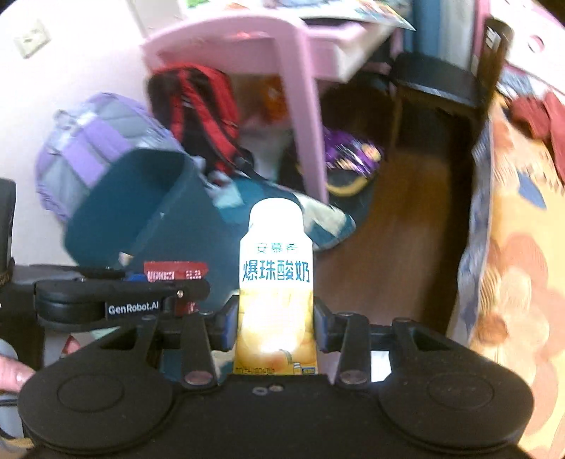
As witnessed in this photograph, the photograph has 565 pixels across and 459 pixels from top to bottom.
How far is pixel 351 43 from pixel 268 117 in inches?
26.51

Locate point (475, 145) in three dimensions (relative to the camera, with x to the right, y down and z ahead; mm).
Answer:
(745, -355, 730)

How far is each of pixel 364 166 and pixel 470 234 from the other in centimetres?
37.8

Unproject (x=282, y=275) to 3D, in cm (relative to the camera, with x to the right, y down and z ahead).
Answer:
(0.3, 1.7, 12.7)

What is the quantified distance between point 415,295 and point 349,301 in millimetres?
237

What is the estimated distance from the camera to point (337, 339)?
0.10 metres

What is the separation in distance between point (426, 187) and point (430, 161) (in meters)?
0.18

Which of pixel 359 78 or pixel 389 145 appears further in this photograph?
pixel 359 78

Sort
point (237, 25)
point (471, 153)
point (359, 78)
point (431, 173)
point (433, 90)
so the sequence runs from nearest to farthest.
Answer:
point (237, 25), point (433, 90), point (471, 153), point (431, 173), point (359, 78)

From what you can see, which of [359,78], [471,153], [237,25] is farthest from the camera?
[359,78]

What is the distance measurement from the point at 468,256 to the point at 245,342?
26.17 inches

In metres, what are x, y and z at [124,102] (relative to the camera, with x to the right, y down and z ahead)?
(-0.375, -0.339, 0.502)

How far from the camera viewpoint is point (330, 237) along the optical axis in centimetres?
76.6

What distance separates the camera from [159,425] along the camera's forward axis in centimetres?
3.8

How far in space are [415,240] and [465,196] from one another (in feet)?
1.21

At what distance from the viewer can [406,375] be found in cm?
5.4

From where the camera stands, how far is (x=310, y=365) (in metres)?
0.11

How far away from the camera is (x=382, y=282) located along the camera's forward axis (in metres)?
0.85

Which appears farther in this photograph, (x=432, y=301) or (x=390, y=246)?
(x=390, y=246)

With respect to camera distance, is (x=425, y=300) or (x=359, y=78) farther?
(x=359, y=78)

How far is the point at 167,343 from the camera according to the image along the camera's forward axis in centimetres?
8.4

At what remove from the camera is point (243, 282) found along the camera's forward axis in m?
0.13

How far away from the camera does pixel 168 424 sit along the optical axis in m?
0.04
